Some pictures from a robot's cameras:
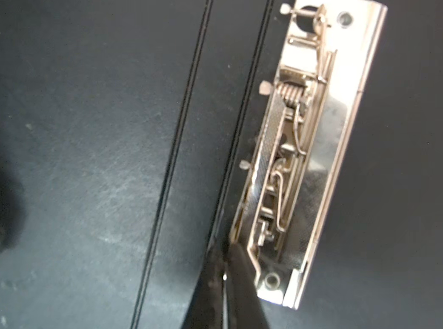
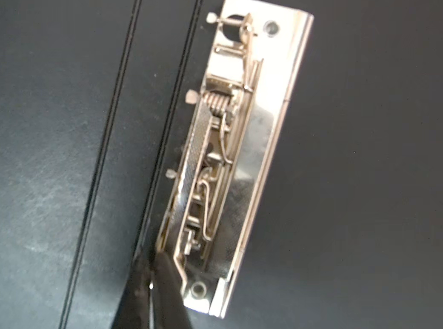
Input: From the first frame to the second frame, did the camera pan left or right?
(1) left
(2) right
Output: 2
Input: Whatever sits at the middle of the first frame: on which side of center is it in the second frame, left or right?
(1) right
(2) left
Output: 2
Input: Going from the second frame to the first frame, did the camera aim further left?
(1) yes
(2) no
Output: 1
